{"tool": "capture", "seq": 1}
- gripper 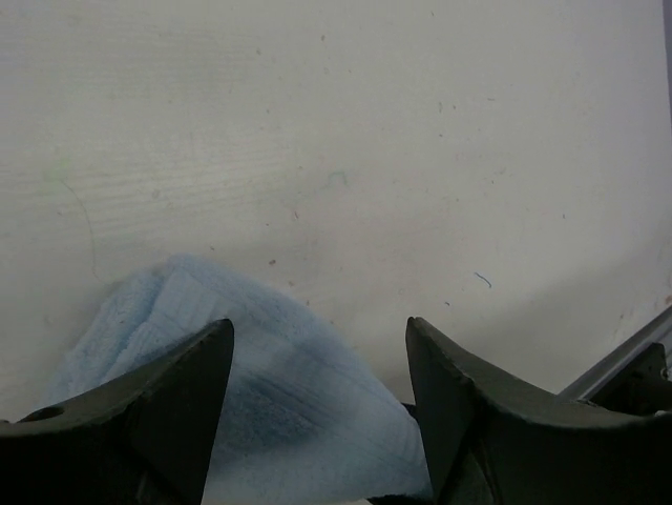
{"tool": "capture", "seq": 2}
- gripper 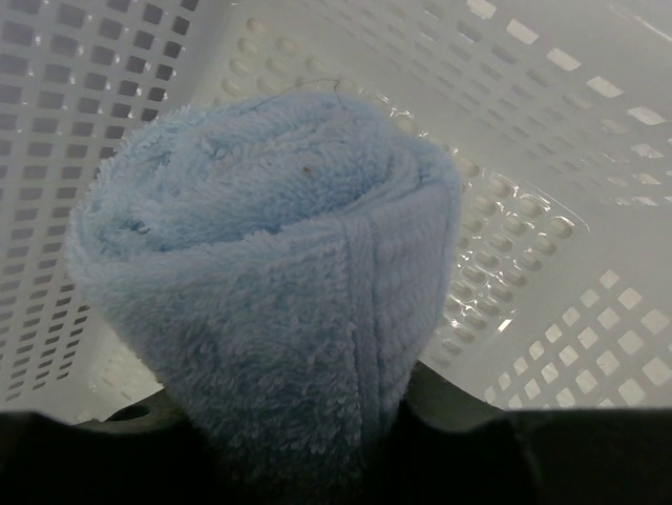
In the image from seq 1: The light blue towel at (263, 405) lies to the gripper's left.
